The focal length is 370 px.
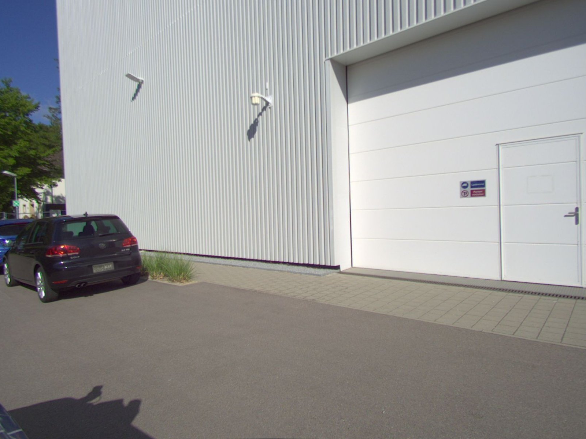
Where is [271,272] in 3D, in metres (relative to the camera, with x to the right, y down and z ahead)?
(-0.47, 1.13, 8.02)

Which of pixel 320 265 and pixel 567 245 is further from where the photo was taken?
pixel 320 265

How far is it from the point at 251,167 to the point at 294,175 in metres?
1.47

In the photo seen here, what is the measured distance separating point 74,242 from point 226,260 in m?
4.42

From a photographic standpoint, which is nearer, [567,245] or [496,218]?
[567,245]

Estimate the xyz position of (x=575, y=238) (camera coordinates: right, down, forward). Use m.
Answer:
(4.24, 0.28, 5.72)

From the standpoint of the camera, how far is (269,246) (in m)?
8.89

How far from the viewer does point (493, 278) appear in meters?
6.41

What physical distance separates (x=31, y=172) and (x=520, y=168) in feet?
123

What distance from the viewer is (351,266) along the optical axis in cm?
807

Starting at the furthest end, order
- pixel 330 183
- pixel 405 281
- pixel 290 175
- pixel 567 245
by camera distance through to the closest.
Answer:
pixel 290 175 > pixel 330 183 > pixel 405 281 > pixel 567 245

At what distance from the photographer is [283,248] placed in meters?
8.61

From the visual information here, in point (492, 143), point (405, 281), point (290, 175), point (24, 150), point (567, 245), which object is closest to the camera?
point (567, 245)

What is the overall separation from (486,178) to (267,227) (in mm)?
4732

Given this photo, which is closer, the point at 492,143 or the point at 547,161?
the point at 547,161

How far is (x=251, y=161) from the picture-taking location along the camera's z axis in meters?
9.19

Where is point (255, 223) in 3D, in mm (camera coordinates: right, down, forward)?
(-946, 99, 9167)

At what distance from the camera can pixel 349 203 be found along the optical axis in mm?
8119

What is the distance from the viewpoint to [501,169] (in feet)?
20.6

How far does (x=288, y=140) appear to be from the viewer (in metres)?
8.40

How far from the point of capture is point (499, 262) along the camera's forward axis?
6.35 meters

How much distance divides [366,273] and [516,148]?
3449 millimetres

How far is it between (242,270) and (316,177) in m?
2.70
